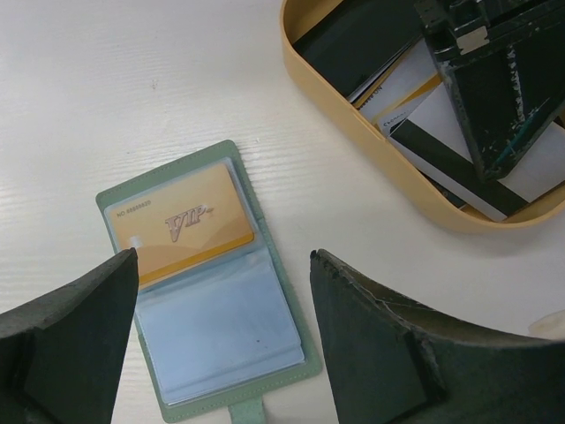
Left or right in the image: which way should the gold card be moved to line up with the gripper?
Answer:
right
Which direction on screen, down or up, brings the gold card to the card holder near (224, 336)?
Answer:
down
